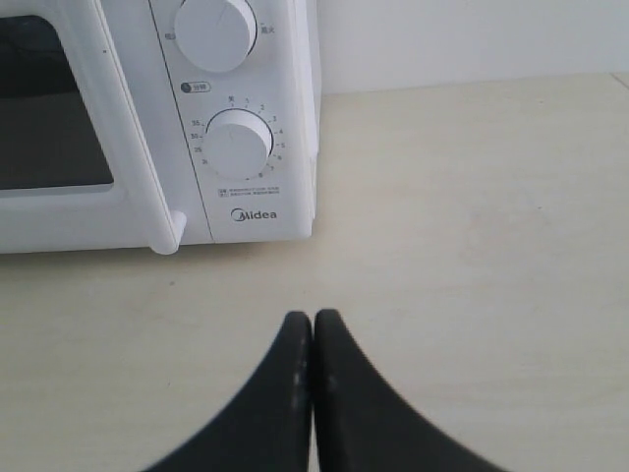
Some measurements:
Operator: Locate the dial panel and estimate the distance from the camera (centimetres).
Robot: 238,147, 33 cm
Operator: Compute the depth of the surface at 200,219 in camera coordinates. Answer in centimetres. Roughly is fine.
Robot: 38 cm
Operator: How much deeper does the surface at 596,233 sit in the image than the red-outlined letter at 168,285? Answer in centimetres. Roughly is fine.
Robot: I don't see a red-outlined letter.
